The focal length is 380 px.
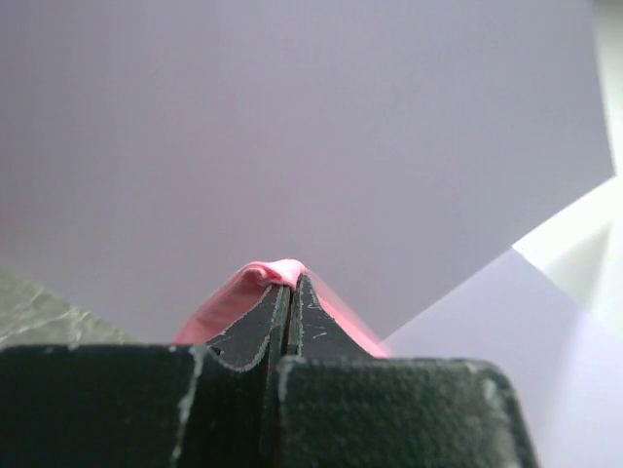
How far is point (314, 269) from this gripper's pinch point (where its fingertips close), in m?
0.79

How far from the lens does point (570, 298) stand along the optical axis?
3.199 ft

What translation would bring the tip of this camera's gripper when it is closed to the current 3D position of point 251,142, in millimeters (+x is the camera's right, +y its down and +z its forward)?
(-107, -198, 585)

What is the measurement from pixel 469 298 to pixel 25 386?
3.850 ft

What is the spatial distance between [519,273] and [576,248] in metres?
0.23

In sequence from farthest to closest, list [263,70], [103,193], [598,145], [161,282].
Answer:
1. [598,145]
2. [161,282]
3. [103,193]
4. [263,70]

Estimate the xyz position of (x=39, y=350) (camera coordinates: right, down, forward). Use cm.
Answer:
(-2.4, 1.0, 3.4)

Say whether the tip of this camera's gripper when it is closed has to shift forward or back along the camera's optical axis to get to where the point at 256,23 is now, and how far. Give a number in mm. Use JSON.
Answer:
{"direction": "forward", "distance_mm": 482}

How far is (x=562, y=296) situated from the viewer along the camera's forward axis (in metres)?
0.96

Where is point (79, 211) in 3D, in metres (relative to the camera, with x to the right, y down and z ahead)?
(-0.441, -0.048, 0.722)

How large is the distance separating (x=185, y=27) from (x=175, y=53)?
0.04 meters

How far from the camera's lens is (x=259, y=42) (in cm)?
64.6

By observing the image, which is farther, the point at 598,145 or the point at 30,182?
the point at 598,145

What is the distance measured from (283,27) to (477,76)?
1.397 ft

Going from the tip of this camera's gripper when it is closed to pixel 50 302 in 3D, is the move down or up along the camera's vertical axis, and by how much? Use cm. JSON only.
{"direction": "down", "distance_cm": 11.7}

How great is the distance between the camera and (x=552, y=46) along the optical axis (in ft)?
2.67

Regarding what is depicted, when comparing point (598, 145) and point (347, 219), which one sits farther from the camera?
point (598, 145)

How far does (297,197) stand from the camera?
0.82 m

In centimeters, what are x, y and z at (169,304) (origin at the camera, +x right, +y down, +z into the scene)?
(-32.8, 15.9, 88.9)

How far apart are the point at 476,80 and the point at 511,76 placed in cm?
9.2

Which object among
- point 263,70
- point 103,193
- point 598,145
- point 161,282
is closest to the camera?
point 263,70

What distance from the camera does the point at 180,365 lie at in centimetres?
3.3

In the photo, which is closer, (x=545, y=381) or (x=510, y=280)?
(x=545, y=381)

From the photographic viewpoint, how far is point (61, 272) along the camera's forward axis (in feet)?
2.55

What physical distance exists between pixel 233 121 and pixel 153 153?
15.9cm

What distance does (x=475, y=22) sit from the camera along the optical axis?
0.74 m

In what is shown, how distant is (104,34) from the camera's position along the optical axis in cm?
58.8
